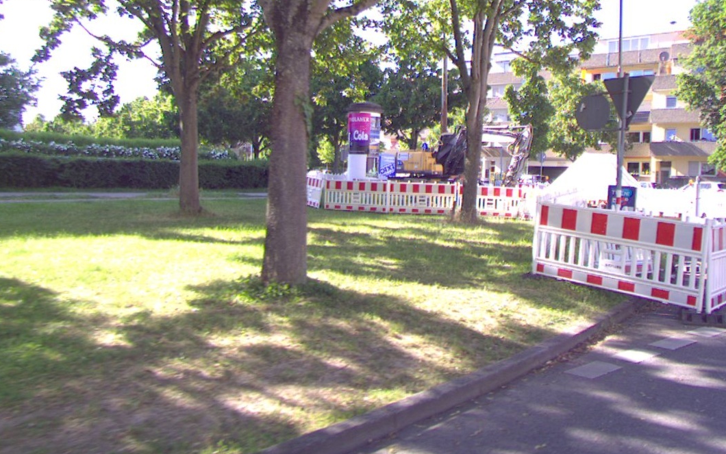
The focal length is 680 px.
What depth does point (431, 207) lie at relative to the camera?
2115 centimetres

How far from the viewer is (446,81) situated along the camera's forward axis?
35.5 m

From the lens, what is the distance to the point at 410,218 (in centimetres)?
1859

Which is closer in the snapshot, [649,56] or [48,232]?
[48,232]

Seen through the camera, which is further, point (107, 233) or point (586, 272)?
point (107, 233)

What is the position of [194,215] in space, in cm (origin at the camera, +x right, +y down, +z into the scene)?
(-421, -30, 1708)

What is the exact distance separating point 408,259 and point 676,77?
54.1 metres

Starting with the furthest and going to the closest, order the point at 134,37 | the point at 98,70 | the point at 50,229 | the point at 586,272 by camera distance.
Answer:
1. the point at 134,37
2. the point at 98,70
3. the point at 50,229
4. the point at 586,272

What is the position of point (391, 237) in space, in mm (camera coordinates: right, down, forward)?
(555, 197, 13139)

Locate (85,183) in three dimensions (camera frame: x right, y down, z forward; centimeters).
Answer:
(-1151, -172, 2818)

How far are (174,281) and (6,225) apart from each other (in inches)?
304

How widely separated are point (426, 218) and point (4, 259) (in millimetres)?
11590

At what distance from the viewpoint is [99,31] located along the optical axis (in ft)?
62.4

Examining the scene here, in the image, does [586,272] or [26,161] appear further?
[26,161]

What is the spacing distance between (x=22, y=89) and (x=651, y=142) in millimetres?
50405

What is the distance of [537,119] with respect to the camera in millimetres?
29424

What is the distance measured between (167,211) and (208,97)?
5.59 meters

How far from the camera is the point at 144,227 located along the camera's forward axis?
1432 cm

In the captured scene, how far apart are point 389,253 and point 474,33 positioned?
23.4ft

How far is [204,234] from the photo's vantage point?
12.8m

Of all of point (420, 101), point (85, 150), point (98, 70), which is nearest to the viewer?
point (98, 70)

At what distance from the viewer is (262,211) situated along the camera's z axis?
63.5ft

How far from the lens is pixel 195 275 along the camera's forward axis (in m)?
8.37
